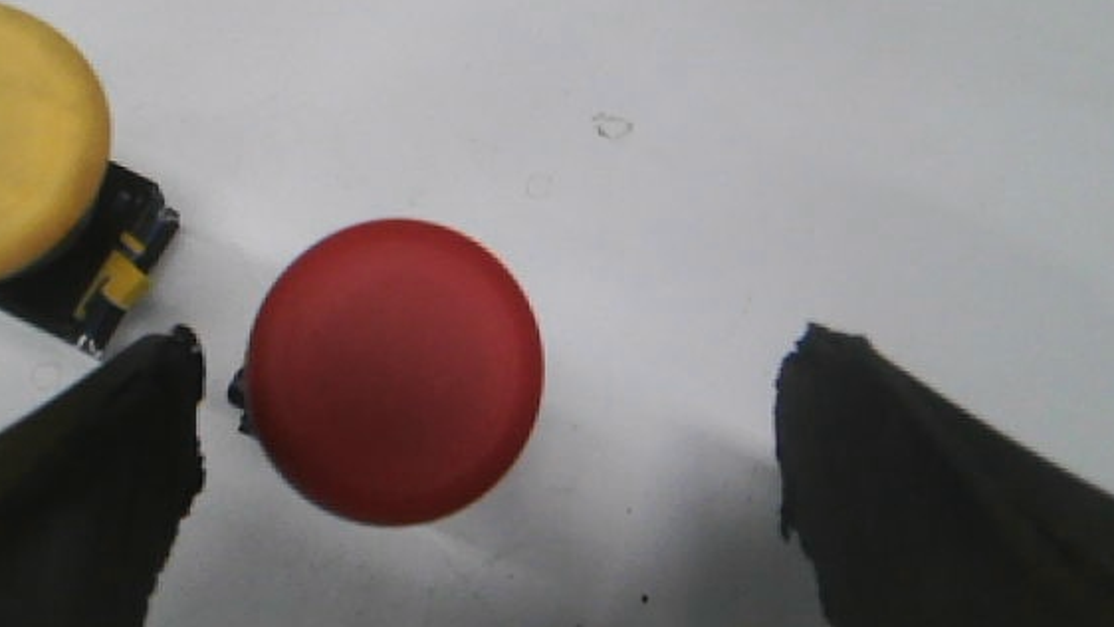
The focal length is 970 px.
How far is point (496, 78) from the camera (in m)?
0.221
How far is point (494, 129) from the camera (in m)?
0.217
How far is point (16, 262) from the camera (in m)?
0.121
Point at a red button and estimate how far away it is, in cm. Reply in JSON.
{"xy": [393, 358], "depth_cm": 12.4}
